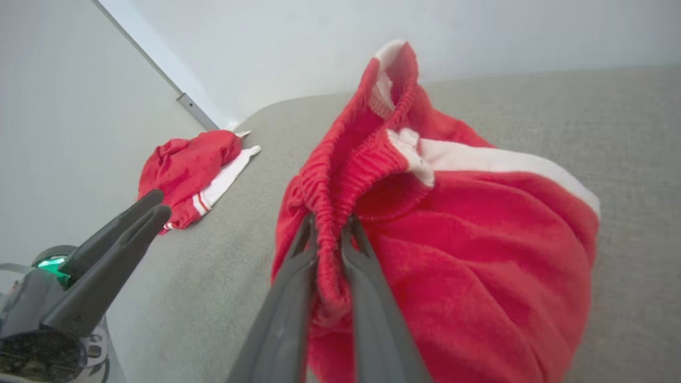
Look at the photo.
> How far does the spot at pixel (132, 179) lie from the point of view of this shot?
around 90.9 centimetres
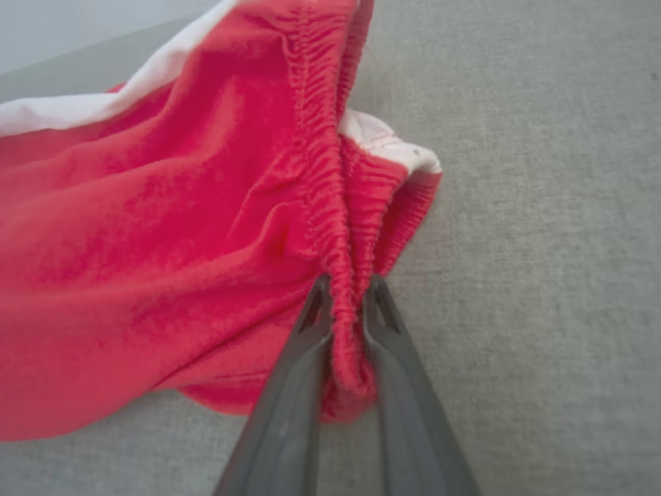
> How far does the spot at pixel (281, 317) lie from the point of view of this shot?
around 10.1 centimetres
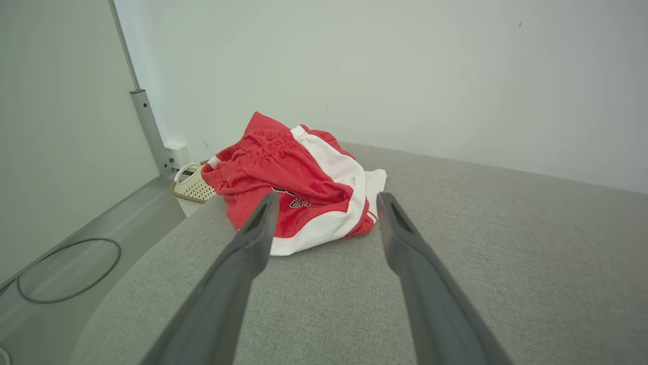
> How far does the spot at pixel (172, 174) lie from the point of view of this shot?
around 91.3 centimetres
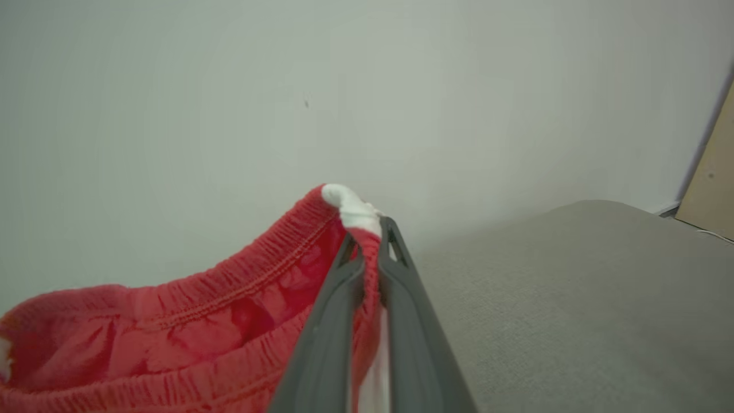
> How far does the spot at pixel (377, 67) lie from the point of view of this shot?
around 46.5 centimetres
